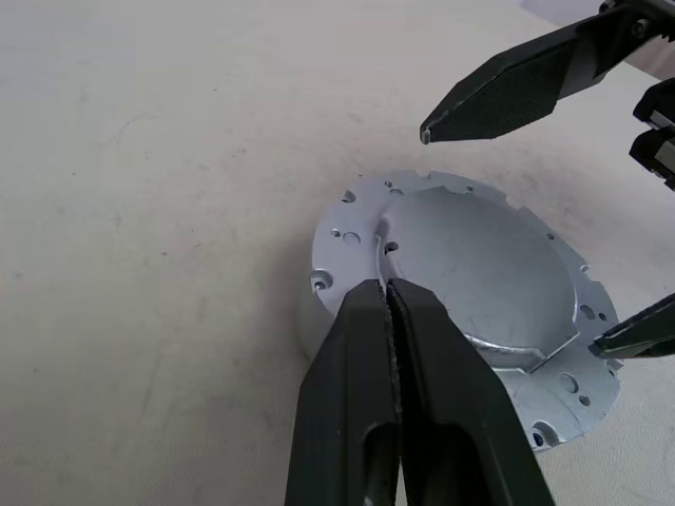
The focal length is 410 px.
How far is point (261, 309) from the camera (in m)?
0.128
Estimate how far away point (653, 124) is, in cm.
14.1
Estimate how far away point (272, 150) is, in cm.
17.9
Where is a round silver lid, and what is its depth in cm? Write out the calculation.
Location: (480, 269)
Edges: (337, 202), (620, 388)
Size in the image = sqrt((620 - 337)^2 + (388 - 202)^2) = 339 px
Real size: about 9.4 cm
Depth = focal length * real size / size in the image = 410 * 9.4 / 339 = 11.4 cm
